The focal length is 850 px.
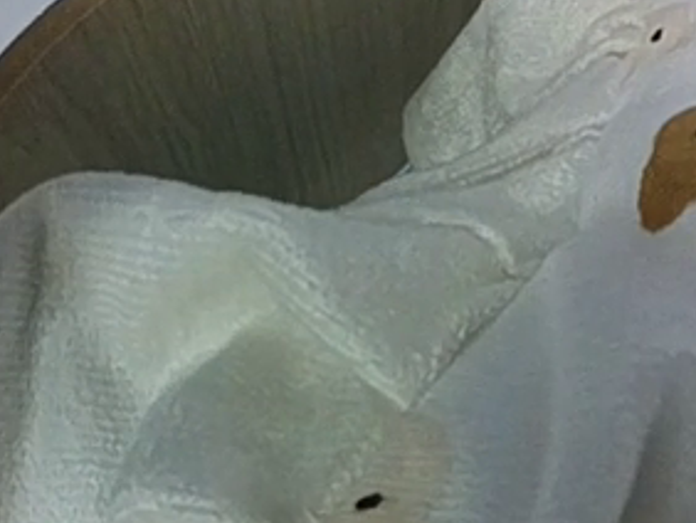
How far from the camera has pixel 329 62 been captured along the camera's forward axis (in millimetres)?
312

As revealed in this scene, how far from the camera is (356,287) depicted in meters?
0.11

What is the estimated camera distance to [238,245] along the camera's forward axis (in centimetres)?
11.7

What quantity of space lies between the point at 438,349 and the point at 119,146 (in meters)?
0.17

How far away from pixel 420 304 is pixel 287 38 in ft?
0.63

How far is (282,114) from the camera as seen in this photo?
308 mm

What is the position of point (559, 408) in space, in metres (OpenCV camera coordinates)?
(0.023, 0.016, 0.091)

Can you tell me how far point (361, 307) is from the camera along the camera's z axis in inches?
4.28

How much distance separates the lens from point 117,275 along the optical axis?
0.400ft

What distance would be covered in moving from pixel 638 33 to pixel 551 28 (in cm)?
2.8

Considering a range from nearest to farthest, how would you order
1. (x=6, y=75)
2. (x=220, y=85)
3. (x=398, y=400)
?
(x=398, y=400)
(x=6, y=75)
(x=220, y=85)

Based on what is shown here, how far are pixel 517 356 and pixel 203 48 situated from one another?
181 millimetres

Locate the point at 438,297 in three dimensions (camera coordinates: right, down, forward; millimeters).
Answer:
(12, 5, 113)

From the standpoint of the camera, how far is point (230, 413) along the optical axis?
0.10m

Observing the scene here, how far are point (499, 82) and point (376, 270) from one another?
4.88 inches

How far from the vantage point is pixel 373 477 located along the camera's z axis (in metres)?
0.09

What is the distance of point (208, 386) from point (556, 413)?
4.5 centimetres

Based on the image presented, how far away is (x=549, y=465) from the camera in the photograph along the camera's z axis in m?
0.08

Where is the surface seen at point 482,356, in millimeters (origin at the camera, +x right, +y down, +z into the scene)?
(16, 11, 102)

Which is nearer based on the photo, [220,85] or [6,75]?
[6,75]

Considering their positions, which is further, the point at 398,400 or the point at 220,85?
the point at 220,85

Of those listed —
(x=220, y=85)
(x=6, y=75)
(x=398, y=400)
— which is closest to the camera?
(x=398, y=400)
